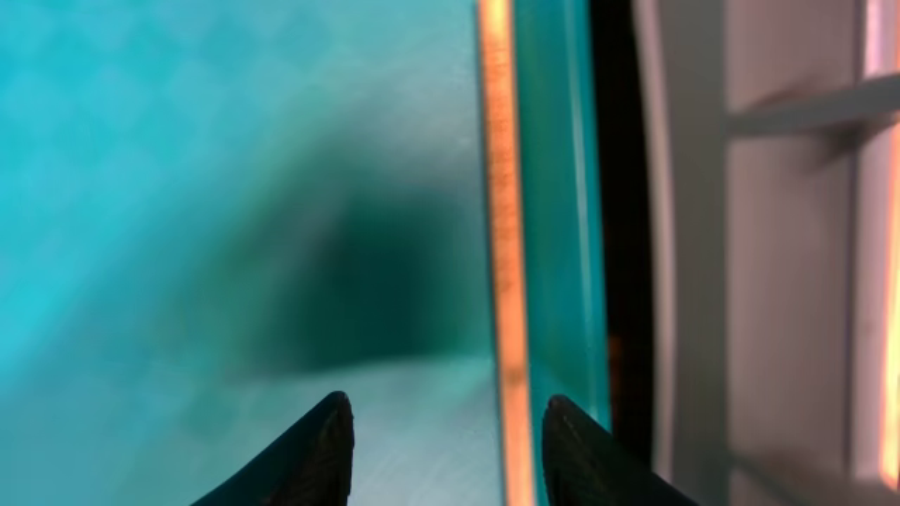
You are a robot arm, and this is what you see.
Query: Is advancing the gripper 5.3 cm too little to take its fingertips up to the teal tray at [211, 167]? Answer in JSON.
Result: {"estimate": false}
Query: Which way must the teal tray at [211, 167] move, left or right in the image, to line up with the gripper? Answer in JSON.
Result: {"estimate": "right"}
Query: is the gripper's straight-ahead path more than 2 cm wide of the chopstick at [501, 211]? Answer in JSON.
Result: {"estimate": true}
